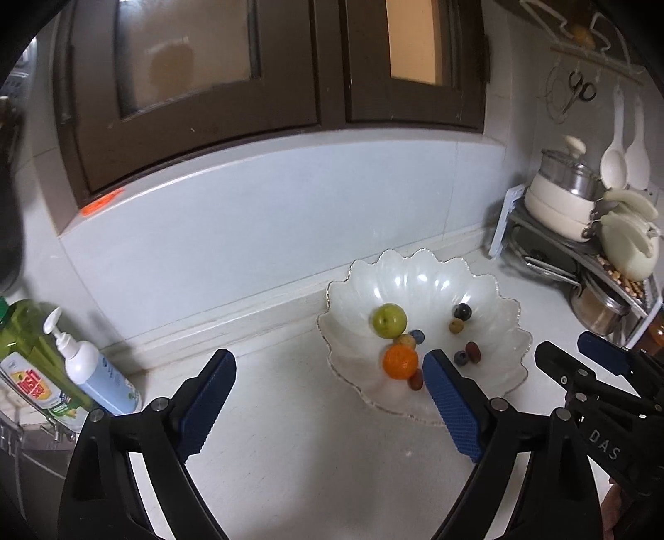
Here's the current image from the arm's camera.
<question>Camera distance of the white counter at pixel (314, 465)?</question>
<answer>22.6 cm</answer>
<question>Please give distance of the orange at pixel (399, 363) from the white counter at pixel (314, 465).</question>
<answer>15.3 cm</answer>
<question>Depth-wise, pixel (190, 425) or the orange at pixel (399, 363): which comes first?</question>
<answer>pixel (190, 425)</answer>
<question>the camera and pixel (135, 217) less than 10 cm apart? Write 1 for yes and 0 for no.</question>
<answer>0</answer>
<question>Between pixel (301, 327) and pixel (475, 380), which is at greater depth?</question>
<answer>pixel (301, 327)</answer>
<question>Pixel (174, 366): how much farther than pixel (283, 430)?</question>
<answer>6.5 cm</answer>
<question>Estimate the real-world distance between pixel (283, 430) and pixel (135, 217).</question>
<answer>29.4 cm</answer>
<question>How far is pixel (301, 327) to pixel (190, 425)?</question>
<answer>31.9 cm</answer>
